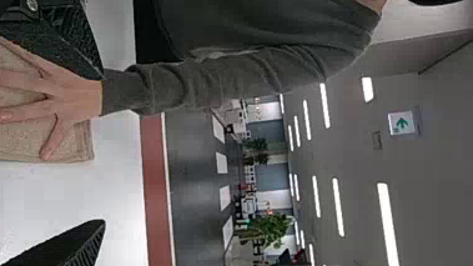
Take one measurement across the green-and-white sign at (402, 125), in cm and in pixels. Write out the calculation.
Real span ≈ 23.1 cm
Edge pixels: (402, 112), (403, 134)
Span in pixels = √((403 − 402)² + (134 − 112)²) = 22 px
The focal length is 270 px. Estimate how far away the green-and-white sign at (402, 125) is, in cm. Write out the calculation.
Depth = focal length × real span / span in pixels = 270 × 23.1 / 22 = 283.5 cm
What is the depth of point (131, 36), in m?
0.624
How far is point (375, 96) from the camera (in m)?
3.682
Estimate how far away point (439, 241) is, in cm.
260.7
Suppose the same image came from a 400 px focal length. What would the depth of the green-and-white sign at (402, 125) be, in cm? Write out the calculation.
Depth = focal length × real span / span in pixels = 400 × 23.1 / 22 = 420.0 cm
